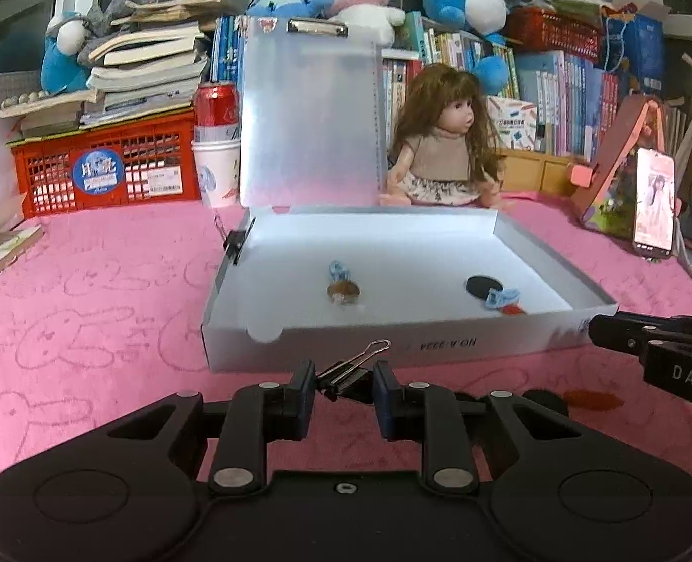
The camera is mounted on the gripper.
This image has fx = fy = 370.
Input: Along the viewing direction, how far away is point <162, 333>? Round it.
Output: 0.25 m
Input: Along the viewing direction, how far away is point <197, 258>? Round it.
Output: 0.37 m
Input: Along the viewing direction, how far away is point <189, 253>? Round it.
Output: 0.38 m
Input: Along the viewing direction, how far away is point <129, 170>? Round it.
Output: 0.53 m
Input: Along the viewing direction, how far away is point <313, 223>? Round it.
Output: 0.42 m
